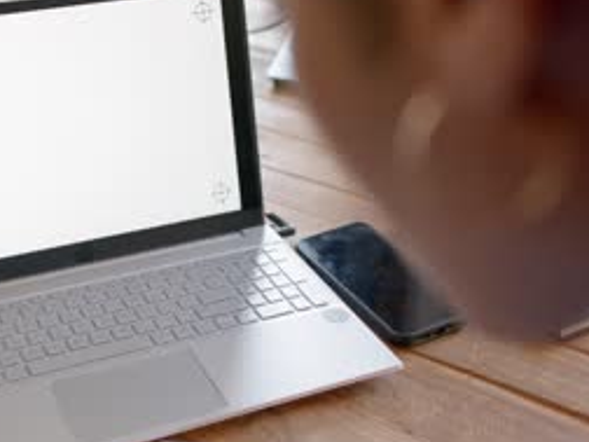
What's the spatial distance between the laptop keyboard at (106, 321) and the laptop at (85, 230) in feet?

About 0.3 ft.

Less than 2 ft from the camera: is that where the keyboard key at (89, 356) is?

No

Depth estimate for the laptop keyboard at (106, 321), please. Measure in feet.

The camera is 4.2 ft from the laptop keyboard at (106, 321).

